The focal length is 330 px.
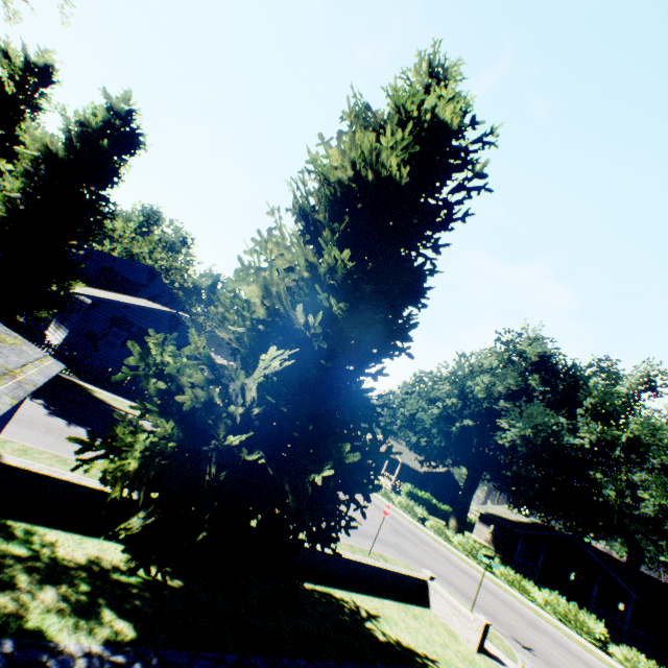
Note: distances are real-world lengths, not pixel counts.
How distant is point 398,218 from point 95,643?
10094 millimetres

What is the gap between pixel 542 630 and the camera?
709 inches

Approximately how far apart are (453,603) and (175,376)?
13249mm

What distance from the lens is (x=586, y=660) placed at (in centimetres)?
1691

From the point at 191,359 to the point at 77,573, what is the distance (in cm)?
469

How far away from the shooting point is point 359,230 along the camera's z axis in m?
8.98

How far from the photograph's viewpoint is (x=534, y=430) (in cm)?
2598

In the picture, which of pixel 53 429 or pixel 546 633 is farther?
pixel 546 633

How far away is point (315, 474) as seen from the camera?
19.8ft

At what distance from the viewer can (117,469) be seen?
6227mm

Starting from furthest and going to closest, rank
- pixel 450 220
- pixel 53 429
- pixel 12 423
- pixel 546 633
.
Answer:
pixel 546 633
pixel 53 429
pixel 12 423
pixel 450 220

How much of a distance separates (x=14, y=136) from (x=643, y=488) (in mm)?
82259

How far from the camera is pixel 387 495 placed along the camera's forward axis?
120ft

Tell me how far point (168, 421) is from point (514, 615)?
21.7 m

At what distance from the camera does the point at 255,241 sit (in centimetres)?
907

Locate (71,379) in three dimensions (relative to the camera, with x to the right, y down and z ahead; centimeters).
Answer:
(-1480, 256, 1883)

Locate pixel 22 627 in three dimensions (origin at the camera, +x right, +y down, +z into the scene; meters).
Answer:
(-4.43, 4.18, 4.75)

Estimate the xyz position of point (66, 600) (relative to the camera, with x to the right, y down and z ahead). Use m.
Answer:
(-4.41, 4.39, 5.50)

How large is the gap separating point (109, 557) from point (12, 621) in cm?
226

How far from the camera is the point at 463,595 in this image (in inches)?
669

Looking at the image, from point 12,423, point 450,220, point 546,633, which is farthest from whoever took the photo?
point 546,633

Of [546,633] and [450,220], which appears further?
[546,633]
